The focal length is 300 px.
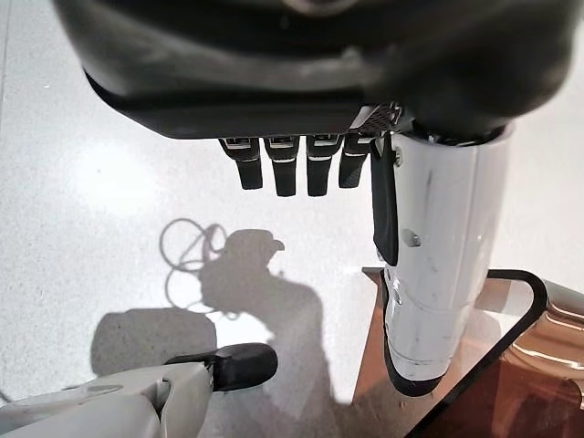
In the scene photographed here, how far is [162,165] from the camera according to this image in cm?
54.8

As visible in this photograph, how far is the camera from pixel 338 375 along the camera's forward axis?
0.513 metres

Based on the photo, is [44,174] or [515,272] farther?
[44,174]

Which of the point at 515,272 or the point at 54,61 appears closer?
the point at 515,272

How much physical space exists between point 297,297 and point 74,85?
57.2cm

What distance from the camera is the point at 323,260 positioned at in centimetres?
57.3

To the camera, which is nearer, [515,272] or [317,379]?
[515,272]

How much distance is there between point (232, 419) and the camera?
0.453 metres

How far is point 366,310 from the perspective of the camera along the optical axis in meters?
0.563

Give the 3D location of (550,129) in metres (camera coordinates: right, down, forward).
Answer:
(0.719, -0.245, 0.840)

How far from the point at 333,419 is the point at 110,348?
0.368m

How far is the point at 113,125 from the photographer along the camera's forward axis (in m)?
0.547

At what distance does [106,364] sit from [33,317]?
0.126 meters

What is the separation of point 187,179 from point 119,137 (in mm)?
142

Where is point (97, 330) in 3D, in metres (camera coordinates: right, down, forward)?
(-0.302, 0.173, 0.442)

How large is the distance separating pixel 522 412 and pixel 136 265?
0.751 m

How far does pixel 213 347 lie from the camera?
47.6 cm

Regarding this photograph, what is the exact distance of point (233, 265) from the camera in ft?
1.720

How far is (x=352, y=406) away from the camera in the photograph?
1.653ft

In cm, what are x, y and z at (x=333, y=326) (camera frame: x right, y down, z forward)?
(6.2, 20.3, 53.8)

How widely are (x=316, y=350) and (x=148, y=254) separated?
0.330 m
